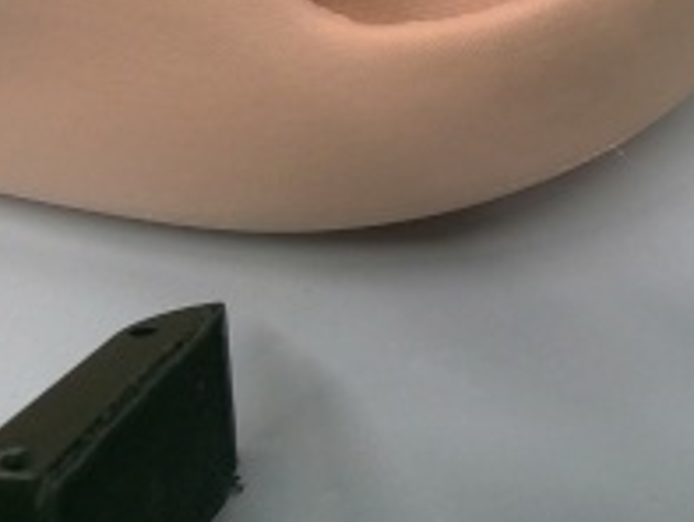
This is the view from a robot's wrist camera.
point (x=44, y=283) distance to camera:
5.1 in
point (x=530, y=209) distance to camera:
4.8 in
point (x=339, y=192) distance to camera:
4.0 in
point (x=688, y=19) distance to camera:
3.8 in
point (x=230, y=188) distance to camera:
4.1 in
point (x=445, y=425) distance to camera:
4.2 in
